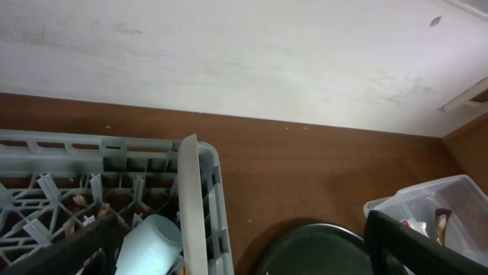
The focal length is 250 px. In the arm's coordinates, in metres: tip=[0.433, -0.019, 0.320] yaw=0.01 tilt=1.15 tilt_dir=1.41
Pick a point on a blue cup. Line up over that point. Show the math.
Blue cup: pixel (149, 248)
Going straight down, the gripper lands: below the image
Error right in the image ≈ -0.029 m
Error up in the image ≈ 0.040 m
Image right, in the arm's axes = (cos(yaw), sin(yaw)) = (cos(0.01), sin(0.01)) = (1.000, 0.010)
Image up, in the arm's axes = (-sin(yaw), cos(yaw)) = (-0.010, 1.000)
Move = error right × image right + error up × image up = -0.029 × (1.000, 0.010) + 0.040 × (-0.010, 1.000) = (-0.029, 0.040) m
Goal = tip + move = (0.433, -0.019) + (-0.029, 0.040) = (0.404, 0.021) m
Distance to move = √((-0.029)² + 0.040²) = 0.049 m
Already lined up (within 0.02 m)? 0.049 ≥ 0.02, so no
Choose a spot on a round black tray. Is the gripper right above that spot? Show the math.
Round black tray: pixel (320, 248)
Going straight down, the gripper lands: below the image
Error right in the image ≈ 0.285 m
Error up in the image ≈ 0.095 m
Image right, in the arm's axes = (cos(yaw), sin(yaw)) = (cos(0.01), sin(0.01)) = (1.000, 0.010)
Image up, in the arm's axes = (-sin(yaw), cos(yaw)) = (-0.010, 1.000)
Move = error right × image right + error up × image up = 0.285 × (1.000, 0.010) + 0.095 × (-0.010, 1.000) = (0.284, 0.098) m
Goal = tip + move = (0.433, -0.019) + (0.284, 0.098) = (0.717, 0.079) m
Distance to move = √(0.284² + 0.098²) = 0.300 m
Lined up (within 0.02 m)? 0.300 ≥ 0.02, so no
